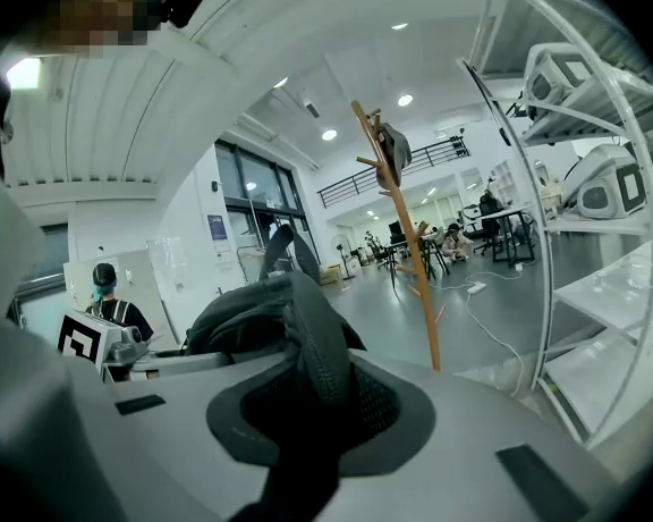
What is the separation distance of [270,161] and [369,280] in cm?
465.3

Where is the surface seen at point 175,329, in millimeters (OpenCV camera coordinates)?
(-1710, 773, 1467)

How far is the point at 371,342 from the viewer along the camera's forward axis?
1571 millimetres

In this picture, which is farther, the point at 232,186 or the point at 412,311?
the point at 232,186

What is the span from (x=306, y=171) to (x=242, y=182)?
3111 millimetres

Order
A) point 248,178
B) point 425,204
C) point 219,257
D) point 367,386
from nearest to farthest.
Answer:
point 367,386
point 219,257
point 248,178
point 425,204

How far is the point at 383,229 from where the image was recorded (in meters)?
5.96

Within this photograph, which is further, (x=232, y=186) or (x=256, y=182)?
(x=256, y=182)

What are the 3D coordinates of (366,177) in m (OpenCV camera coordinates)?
(1.458, -3.018, 5.751)

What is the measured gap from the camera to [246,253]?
3.12 m

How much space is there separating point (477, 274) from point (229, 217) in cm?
445.9

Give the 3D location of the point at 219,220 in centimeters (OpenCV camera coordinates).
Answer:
(-189.4, -71.9, 268.9)

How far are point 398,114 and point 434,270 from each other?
5.48 m

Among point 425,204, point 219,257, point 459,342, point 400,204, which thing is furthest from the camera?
point 425,204

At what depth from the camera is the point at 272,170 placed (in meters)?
4.96

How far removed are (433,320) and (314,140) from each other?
6.33 meters

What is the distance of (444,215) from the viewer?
5124 millimetres

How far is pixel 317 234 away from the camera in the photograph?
5.80 metres

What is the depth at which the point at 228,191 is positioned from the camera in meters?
3.36

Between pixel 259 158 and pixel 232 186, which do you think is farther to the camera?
pixel 259 158

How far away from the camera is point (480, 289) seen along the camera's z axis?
155.5cm

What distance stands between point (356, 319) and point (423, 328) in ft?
3.18

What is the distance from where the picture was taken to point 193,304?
1899 mm
